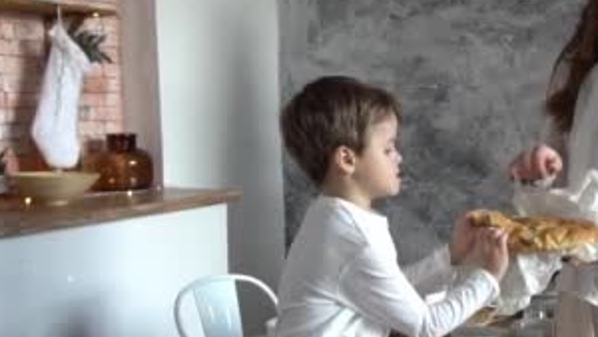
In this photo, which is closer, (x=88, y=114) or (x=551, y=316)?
(x=551, y=316)

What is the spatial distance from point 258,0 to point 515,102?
1325 millimetres

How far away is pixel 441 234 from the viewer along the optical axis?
3.90 m

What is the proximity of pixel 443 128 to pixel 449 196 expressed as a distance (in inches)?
11.9

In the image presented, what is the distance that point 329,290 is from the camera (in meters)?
1.46

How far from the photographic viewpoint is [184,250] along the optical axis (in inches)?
126

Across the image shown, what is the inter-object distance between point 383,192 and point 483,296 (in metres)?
0.26

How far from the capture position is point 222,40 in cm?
395

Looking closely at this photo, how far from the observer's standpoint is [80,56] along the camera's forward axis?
333 centimetres

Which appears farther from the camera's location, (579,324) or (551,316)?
(551,316)

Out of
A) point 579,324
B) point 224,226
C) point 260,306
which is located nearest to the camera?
point 579,324

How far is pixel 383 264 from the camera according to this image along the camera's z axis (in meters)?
1.44

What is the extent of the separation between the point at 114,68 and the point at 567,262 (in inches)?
101

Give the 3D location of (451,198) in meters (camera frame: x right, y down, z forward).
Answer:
(0.68, 0.13, 3.84)

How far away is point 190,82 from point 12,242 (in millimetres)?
1359

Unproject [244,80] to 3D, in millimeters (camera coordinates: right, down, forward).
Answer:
(-248, -404, 4082)

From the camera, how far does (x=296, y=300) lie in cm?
148

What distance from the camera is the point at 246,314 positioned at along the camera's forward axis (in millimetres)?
4195

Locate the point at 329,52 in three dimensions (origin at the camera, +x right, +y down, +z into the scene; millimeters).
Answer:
(148, -547, 4149)

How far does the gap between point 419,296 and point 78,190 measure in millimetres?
1754

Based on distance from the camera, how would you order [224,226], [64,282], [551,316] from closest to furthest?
[551,316]
[64,282]
[224,226]

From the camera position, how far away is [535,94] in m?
3.58
